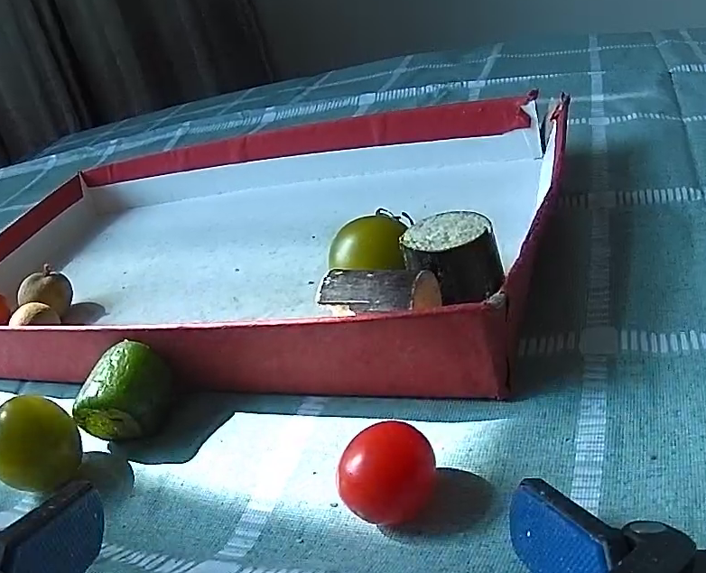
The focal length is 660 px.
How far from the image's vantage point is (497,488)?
172 millimetres

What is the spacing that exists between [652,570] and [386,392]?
138mm

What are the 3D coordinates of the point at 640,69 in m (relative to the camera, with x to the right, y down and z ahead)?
(0.214, -0.163, 0.453)

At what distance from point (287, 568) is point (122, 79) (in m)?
1.109

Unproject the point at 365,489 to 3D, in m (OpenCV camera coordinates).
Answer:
(0.003, 0.050, 0.162)

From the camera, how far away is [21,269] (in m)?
0.389

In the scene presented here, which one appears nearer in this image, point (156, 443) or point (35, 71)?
point (156, 443)

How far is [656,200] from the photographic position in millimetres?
278

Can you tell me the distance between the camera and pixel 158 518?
191 mm

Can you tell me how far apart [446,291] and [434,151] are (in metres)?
0.156

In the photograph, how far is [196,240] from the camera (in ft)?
1.183

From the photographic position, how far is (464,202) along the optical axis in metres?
0.319

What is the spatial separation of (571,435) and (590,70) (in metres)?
0.380

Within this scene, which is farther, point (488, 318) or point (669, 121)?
point (669, 121)

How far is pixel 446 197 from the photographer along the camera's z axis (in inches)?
12.94

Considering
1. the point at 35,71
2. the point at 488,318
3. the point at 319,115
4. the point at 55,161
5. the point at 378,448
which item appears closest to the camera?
the point at 378,448

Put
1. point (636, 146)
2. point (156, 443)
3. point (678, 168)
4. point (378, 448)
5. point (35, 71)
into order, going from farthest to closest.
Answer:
1. point (35, 71)
2. point (636, 146)
3. point (678, 168)
4. point (156, 443)
5. point (378, 448)

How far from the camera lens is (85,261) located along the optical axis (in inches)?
15.03

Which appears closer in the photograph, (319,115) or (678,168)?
(678,168)

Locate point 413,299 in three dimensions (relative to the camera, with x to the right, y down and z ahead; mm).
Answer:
(18, 4, 203)

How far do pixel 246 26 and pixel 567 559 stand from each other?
4.662 feet

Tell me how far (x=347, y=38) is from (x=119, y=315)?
1115 mm

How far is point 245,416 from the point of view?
22.3 cm
